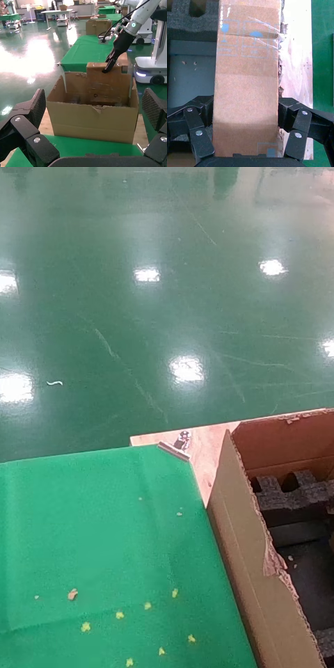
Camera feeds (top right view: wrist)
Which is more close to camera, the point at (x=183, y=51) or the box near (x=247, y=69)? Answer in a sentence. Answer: Out of the point at (x=183, y=51) and the box near (x=247, y=69), closest to the camera is the box near (x=247, y=69).
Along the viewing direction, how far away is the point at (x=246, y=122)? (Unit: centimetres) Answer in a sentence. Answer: The z-distance from the camera to the point at (x=246, y=122) is 11.6 cm.
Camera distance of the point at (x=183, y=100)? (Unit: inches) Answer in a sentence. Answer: From the viewpoint of this photo, the point at (x=183, y=100) is 16.5 in away.
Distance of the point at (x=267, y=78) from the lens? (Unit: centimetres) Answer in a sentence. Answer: Seen from the camera, the point at (x=267, y=78) lies at a depth of 12.0 cm.
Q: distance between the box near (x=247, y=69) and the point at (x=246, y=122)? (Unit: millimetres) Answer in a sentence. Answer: The distance from the box near (x=247, y=69) to the point at (x=246, y=122) is 41 mm.
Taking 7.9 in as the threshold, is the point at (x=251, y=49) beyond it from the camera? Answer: No
